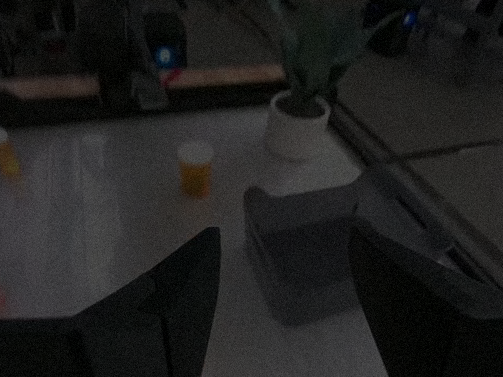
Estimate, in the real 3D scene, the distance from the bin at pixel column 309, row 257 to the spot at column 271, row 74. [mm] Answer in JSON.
{"answer_mm": 484}
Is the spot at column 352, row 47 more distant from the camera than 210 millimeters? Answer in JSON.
{"answer": true}
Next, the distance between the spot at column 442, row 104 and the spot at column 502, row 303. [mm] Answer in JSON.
{"answer_mm": 3168}
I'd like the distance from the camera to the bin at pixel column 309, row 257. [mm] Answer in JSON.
{"answer_mm": 415}
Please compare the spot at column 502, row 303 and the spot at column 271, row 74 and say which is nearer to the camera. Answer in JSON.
{"answer": "spot at column 502, row 303"}
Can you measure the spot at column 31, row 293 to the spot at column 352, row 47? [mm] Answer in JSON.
{"answer_mm": 471}
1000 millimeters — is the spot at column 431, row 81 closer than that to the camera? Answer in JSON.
{"answer": false}
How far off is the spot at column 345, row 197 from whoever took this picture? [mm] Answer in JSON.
{"answer_mm": 445}
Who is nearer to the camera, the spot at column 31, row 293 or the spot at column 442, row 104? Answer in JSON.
{"answer": "spot at column 31, row 293"}
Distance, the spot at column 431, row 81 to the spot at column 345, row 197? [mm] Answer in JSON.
{"answer_mm": 3196}
